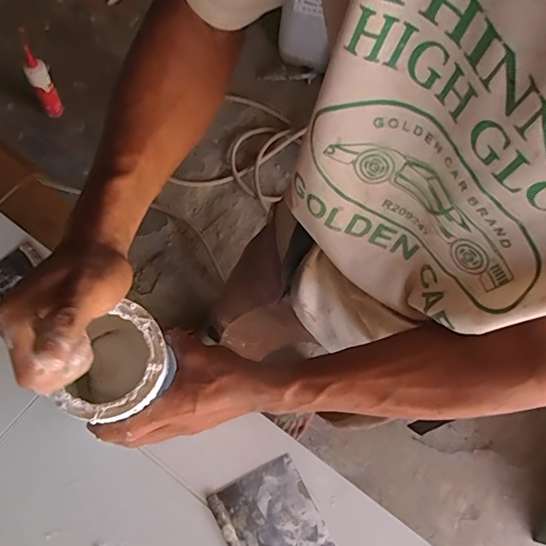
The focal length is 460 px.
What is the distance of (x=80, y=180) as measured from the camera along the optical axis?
145.7 centimetres

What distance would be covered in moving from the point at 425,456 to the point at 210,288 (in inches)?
31.02

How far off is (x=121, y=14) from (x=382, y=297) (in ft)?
5.963

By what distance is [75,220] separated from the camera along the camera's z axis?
13.60 inches

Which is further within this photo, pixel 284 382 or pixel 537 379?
pixel 284 382

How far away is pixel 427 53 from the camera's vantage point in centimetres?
27.5

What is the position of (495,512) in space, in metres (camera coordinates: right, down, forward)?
(0.601, 0.649, 1.221)

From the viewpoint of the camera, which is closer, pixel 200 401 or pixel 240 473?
pixel 200 401

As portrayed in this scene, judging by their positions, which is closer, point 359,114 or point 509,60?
point 509,60

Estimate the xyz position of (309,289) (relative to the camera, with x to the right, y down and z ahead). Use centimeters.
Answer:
(4.2, 2.1, 54.9)

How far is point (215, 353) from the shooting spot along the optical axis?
43.9 cm

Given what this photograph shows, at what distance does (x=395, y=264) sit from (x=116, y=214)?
233mm

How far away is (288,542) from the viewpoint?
456mm

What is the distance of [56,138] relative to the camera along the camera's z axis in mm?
1529

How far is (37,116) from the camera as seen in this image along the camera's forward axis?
1583 millimetres

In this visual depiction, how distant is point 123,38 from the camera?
1804 mm

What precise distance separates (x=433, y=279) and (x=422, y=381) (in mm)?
83

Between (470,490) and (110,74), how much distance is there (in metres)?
1.791

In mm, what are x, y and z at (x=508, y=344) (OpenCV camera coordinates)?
(172, 54, 346)

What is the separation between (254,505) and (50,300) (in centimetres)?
32.2

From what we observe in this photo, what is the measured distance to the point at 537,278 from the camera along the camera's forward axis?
0.964ft

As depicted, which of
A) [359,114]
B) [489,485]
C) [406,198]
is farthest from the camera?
[489,485]

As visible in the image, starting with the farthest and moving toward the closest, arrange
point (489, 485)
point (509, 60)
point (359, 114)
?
point (489, 485) > point (359, 114) > point (509, 60)
